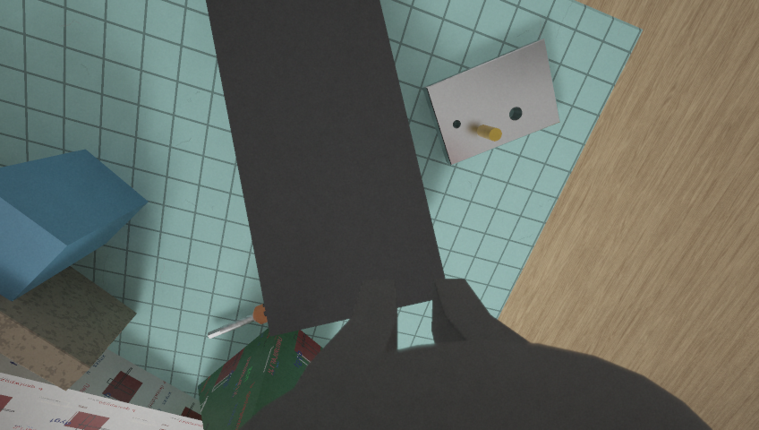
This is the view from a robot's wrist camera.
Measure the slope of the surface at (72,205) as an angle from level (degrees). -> 90°.
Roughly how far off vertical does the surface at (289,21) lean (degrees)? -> 65°.
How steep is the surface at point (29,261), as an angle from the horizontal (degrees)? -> 0°.
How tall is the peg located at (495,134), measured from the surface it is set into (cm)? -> 2 centimeters.
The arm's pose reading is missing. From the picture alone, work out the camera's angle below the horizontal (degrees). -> 69°.
